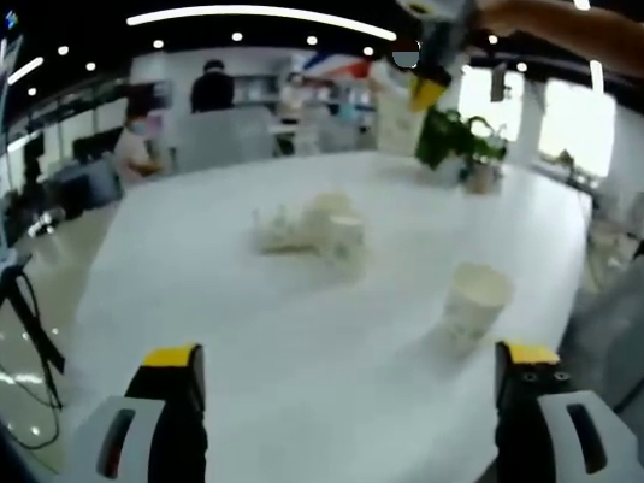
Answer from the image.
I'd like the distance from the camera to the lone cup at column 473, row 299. 0.20m
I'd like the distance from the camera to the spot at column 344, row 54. 4.57m
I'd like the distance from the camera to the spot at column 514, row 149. 3.94m
